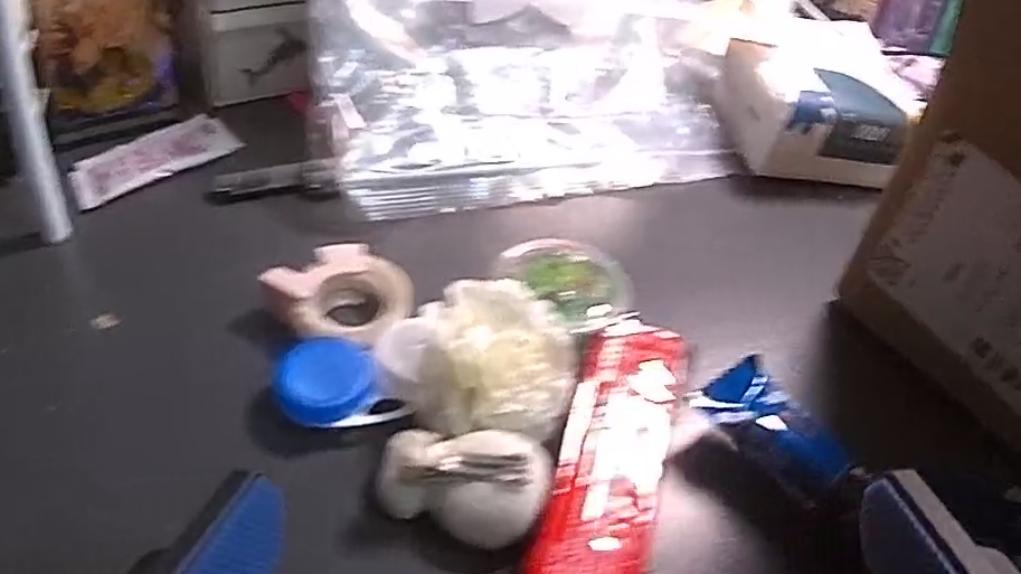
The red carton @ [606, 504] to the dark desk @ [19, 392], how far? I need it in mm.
206 mm

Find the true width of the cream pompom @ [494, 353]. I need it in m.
0.048 m

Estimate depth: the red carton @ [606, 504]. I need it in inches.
7.1 in

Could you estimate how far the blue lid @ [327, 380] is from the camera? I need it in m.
0.200 m

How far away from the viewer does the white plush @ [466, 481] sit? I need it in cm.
17.8 cm

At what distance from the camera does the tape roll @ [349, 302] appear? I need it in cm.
24.2 cm

